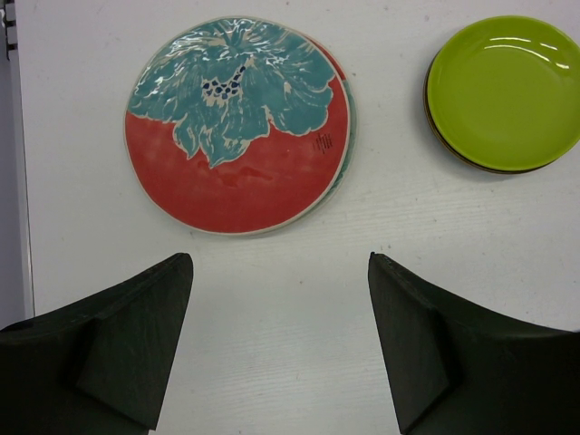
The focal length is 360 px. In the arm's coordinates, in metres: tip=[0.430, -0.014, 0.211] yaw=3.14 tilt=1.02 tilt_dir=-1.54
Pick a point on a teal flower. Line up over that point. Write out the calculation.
Teal flower: at (232, 77)
Spot straight below the gripper: (301, 265)
Offset right in the picture ≈ -0.064 m
Offset up in the picture ≈ 0.185 m
Picture right, in the arm's axes = (cos(yaw), sin(yaw)) = (cos(3.14), sin(3.14)) = (-1.000, 0.002)
Picture up, in the arm's axes = (-sin(yaw), cos(yaw)) = (-0.002, -1.000)
Move = offset right × picture right + offset up × picture up = -0.064 × (-1.000, 0.002) + 0.185 × (-0.002, -1.000) = (0.064, -0.185) m
Goal = tip + move = (0.430, -0.014) + (0.064, -0.185) = (0.494, -0.199) m
Distance to move = √(0.064² + (-0.185)²) = 0.196 m
Lined up before the move (within 0.02 m)? 0.196 ≥ 0.02, so no
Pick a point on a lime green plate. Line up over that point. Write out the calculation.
Lime green plate: at (504, 79)
Spot straight below the gripper: (301, 265)
Offset right in the picture ≈ 0.202 m
Offset up in the picture ≈ 0.177 m
Picture right, in the arm's axes = (cos(yaw), sin(yaw)) = (cos(3.14), sin(3.14)) = (-1.000, 0.002)
Picture up, in the arm's axes = (-sin(yaw), cos(yaw)) = (-0.002, -1.000)
Move = offset right × picture right + offset up × picture up = 0.202 × (-1.000, 0.002) + 0.177 × (-0.002, -1.000) = (-0.202, -0.177) m
Goal = tip + move = (0.430, -0.014) + (-0.202, -0.177) = (0.228, -0.191) m
Distance to move = √((-0.202)² + (-0.177)²) = 0.269 m
Lined up before the move (within 0.02 m)? 0.269 ≥ 0.02, so no
